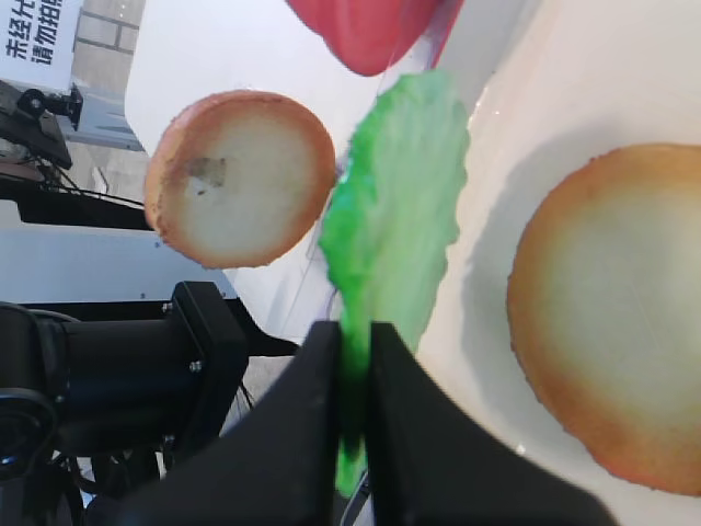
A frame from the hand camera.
Prompt: the spot at pixel (x=171, y=36) or the spot at pixel (x=500, y=178) nearer to camera
Response: the spot at pixel (x=500, y=178)

Prompt: Depth of the spot at pixel (x=346, y=391) from the viewer?
Response: 107 mm

Prompt: distance camera the spot at pixel (x=380, y=179)
Response: 114 mm

Prompt: What's the z-distance of the spot at pixel (x=558, y=24) from the camera?
Response: 202 mm

Prompt: Compute the norm of the vector from the spot at pixel (x=346, y=391) to the spot at pixel (x=25, y=487).
Response: 391 mm

Prompt: What is the distance between the camera and the spot at pixel (x=25, y=487)?
Response: 385 mm

Prompt: Quick one: depth of the spot at pixel (x=394, y=47)?
Response: 228 mm

